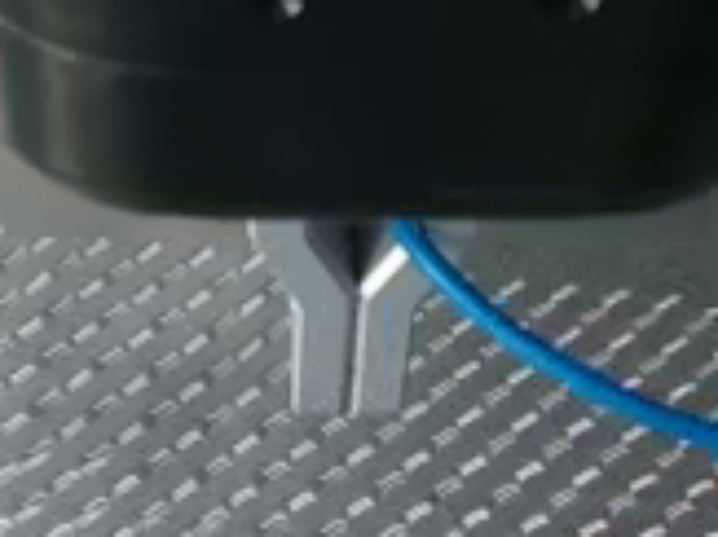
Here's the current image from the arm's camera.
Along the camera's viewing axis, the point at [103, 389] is 46.5 cm out.
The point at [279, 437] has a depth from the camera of 46.7 cm.
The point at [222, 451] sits 46.0 cm from the camera.
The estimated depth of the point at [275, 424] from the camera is 47.1 cm.
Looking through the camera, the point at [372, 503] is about 45.8 cm away.
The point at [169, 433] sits 46.0 cm from the camera.
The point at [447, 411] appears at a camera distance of 48.4 cm.
